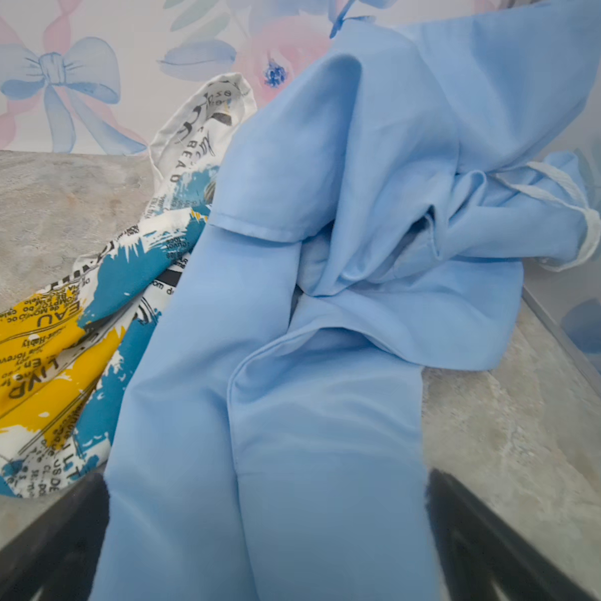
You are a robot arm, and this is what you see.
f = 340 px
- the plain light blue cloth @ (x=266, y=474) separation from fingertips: 6 centimeters.
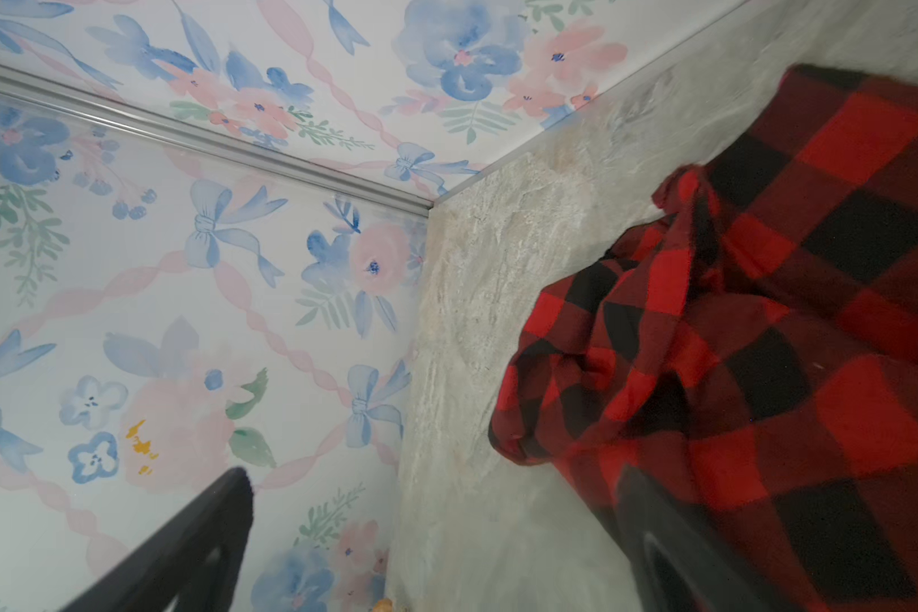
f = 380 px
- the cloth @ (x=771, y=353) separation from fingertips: 23 centimeters.
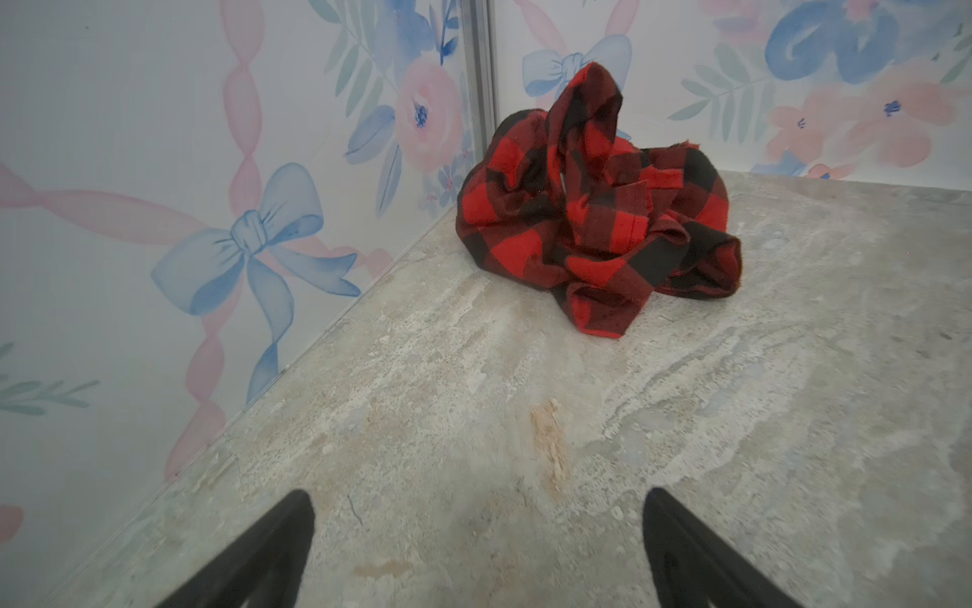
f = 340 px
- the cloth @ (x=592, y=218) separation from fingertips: 21 centimeters.
